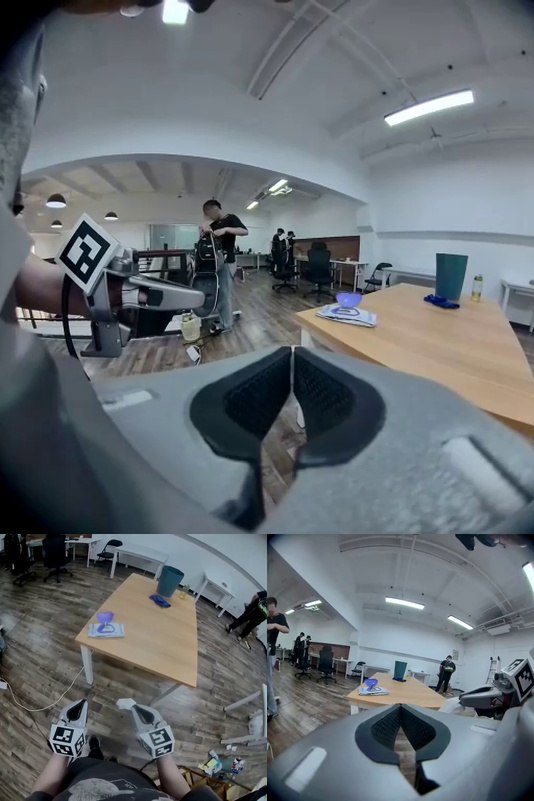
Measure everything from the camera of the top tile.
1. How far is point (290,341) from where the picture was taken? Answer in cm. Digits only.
163.9
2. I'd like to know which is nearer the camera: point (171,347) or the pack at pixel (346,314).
pack at pixel (346,314)
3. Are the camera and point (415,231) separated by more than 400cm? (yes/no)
no
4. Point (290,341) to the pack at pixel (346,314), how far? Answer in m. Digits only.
1.303
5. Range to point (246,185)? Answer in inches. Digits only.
217.1
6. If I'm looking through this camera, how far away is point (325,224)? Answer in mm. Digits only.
4671
